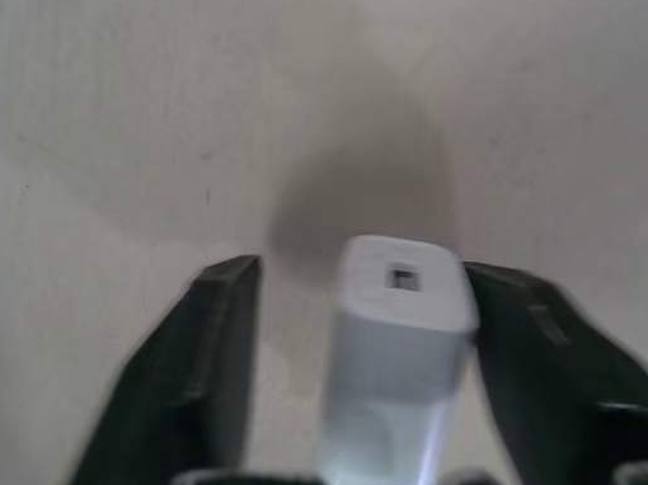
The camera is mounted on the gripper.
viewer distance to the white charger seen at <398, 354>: 8.4 cm.
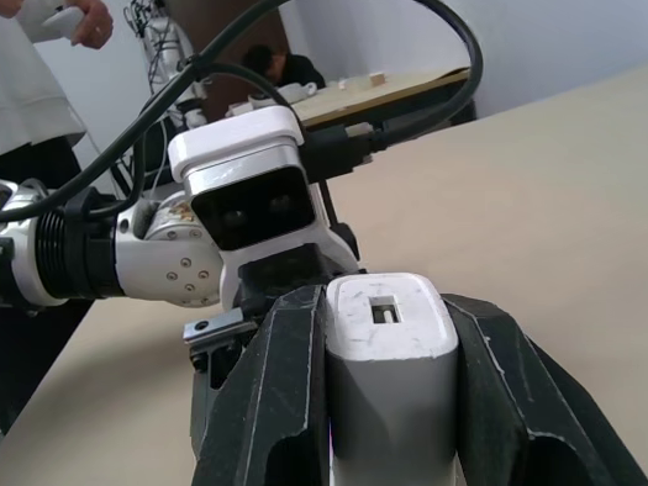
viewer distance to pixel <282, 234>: 18.9 cm.
